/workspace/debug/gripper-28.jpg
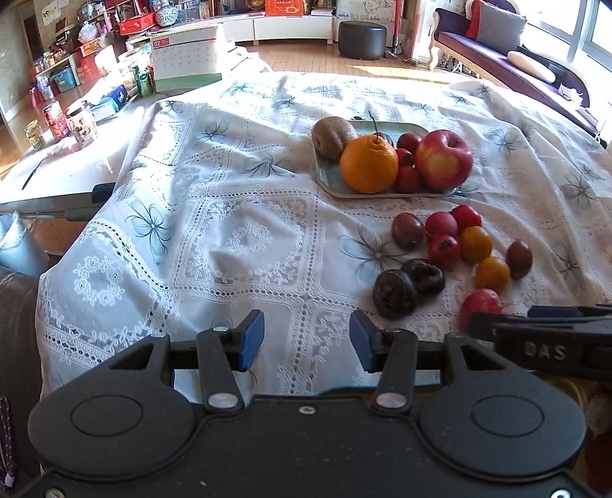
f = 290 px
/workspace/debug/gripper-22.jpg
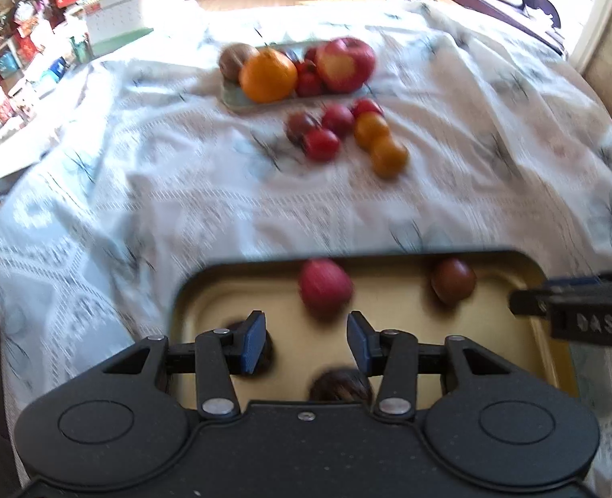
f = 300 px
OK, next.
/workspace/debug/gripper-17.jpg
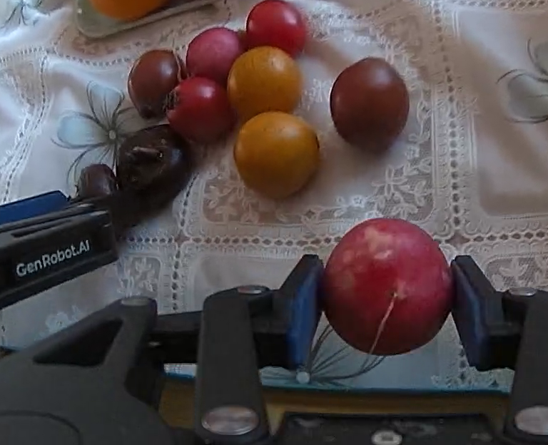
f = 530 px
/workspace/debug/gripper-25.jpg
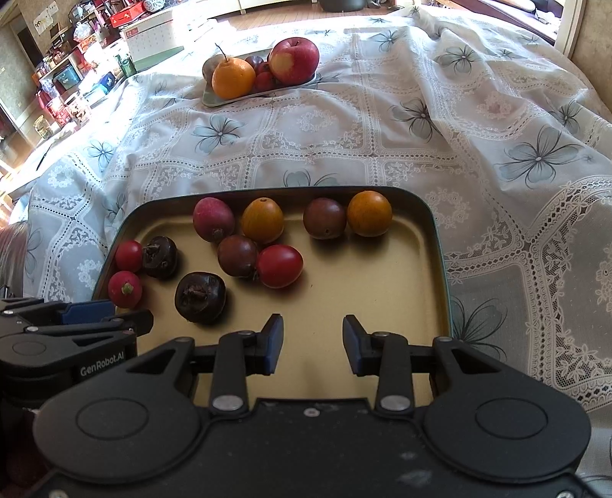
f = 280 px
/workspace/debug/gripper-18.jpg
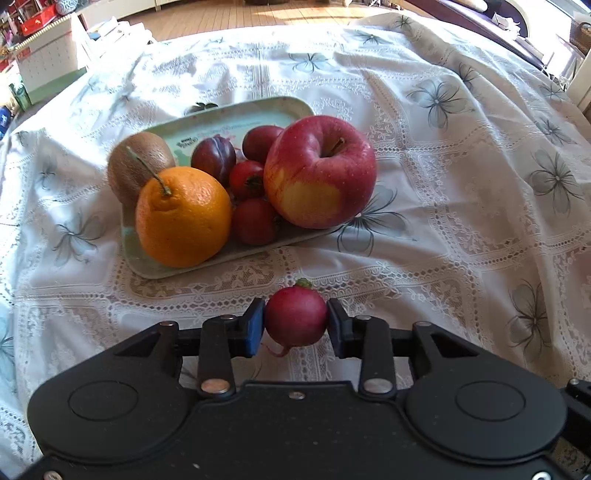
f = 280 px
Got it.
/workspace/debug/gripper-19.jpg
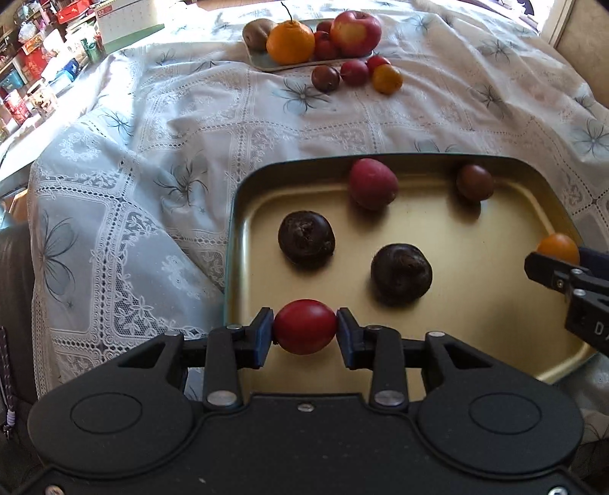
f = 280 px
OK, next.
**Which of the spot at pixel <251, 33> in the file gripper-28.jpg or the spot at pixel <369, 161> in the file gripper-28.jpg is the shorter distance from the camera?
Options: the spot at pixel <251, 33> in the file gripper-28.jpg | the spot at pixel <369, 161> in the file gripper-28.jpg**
the spot at pixel <369, 161> in the file gripper-28.jpg

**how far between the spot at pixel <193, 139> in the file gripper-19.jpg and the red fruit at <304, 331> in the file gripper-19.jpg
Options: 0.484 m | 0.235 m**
0.235 m

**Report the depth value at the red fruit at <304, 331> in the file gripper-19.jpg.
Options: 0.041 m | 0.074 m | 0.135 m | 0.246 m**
0.135 m

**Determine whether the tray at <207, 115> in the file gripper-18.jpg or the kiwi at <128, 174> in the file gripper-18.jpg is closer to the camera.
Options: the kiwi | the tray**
the kiwi

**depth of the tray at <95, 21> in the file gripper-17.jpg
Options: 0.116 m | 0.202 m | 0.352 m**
0.352 m

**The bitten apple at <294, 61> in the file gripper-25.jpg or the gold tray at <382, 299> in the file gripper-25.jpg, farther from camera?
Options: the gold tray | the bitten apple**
the bitten apple

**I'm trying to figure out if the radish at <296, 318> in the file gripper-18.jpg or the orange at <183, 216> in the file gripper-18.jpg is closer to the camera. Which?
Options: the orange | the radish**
the radish

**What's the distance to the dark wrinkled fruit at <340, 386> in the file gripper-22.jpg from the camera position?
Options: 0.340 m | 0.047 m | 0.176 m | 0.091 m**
0.176 m

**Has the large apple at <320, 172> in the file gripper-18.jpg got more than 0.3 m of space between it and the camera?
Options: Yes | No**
No

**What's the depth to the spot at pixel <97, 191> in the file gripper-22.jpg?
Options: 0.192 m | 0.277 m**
0.277 m

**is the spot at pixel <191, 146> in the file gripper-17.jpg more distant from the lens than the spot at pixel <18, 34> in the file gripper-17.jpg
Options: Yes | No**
No

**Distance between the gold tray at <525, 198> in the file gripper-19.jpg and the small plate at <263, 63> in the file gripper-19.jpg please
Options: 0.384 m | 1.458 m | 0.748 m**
0.384 m

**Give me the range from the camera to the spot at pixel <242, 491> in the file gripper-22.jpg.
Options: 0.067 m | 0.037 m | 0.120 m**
0.037 m

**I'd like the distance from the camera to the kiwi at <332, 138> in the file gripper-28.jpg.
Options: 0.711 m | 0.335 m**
0.335 m

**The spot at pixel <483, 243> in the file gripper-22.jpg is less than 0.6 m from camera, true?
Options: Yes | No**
Yes

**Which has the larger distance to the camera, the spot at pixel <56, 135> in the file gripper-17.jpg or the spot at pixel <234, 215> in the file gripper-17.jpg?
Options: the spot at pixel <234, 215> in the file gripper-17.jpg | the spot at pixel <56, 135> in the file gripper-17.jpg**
the spot at pixel <56, 135> in the file gripper-17.jpg

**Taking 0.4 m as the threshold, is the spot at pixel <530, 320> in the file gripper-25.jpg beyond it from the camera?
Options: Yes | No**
No

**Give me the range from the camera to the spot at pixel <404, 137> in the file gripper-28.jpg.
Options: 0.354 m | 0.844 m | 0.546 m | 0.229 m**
0.354 m

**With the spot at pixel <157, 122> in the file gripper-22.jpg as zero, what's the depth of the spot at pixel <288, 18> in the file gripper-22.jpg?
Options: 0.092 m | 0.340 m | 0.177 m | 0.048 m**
0.177 m

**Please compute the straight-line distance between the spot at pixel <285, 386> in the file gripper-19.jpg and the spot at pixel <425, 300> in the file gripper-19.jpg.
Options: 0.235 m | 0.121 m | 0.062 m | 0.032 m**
0.121 m

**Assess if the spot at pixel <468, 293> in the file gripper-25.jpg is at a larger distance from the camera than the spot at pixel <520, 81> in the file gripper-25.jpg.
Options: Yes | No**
No

